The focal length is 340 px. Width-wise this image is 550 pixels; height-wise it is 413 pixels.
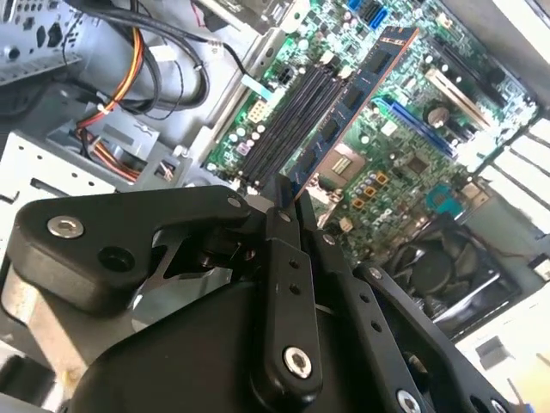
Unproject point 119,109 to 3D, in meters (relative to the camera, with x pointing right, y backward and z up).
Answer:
(-0.130, -0.284, 0.081)

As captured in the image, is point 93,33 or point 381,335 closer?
point 381,335

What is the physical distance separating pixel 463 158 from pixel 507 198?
0.061 metres

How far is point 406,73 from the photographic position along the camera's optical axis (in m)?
0.313

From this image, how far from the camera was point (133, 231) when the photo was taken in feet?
0.253

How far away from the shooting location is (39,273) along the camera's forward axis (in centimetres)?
6.4

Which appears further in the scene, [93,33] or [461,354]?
[93,33]

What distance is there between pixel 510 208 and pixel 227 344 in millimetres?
336

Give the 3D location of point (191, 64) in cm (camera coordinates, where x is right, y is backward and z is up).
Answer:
(-7.9, -32.0, 13.4)

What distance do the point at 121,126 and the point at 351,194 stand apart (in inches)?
9.47

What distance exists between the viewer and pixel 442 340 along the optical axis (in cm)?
9.3

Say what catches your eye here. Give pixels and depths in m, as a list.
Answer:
- ram (349, 103): 0.139 m

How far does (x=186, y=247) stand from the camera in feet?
0.339

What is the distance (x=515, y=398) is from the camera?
41.3 centimetres

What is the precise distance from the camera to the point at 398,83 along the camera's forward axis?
1.040ft

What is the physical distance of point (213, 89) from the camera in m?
0.332

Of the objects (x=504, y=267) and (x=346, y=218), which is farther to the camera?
(x=346, y=218)

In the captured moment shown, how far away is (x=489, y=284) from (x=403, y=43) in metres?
0.218
